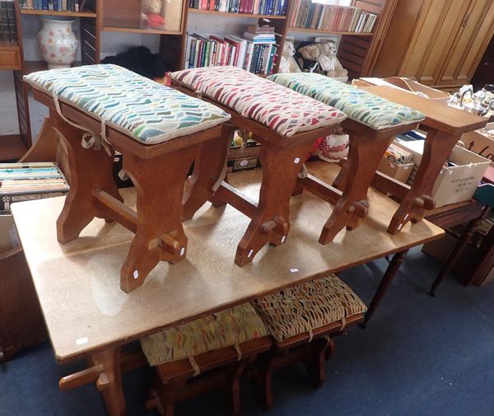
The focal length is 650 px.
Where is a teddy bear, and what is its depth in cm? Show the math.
Pixel: (330, 60)
Endpoints: (322, 42), (337, 77)
Size in pixels = √((337 - 322)² + (77 - 42)²) = 38 px
Actual size ≈ 19.0 cm
Distance from the camera = focal length × actual size / size in pixels = 650 × 19.0 / 38 = 325.0 cm
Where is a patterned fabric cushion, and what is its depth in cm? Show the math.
Pixel: (129, 102)
Endpoints: (25, 76), (226, 120)
Size in pixels = √((226 - 25)² + (120 - 76)²) = 206 px
Actual size ≈ 46.1 cm
Distance from the camera = focal length × actual size / size in pixels = 650 × 46.1 / 206 = 145.5 cm
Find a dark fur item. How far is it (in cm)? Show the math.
Pixel: (140, 62)
Endpoints: (107, 56), (166, 67)
Size in pixels = √((166 - 107)² + (67 - 56)²) = 60 px
Actual size ≈ 25.3 cm
Distance from the camera = focal length × actual size / size in pixels = 650 × 25.3 / 60 = 274.1 cm
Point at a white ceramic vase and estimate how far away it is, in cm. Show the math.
Pixel: (58, 42)
Endpoints: (53, 18), (62, 67)
Size in pixels = √((62 - 53)² + (67 - 18)²) = 50 px
Actual size ≈ 18.6 cm
Distance from the camera = focal length × actual size / size in pixels = 650 × 18.6 / 50 = 241.8 cm
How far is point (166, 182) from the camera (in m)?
1.478
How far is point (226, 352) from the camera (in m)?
1.745
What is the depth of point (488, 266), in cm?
249.0
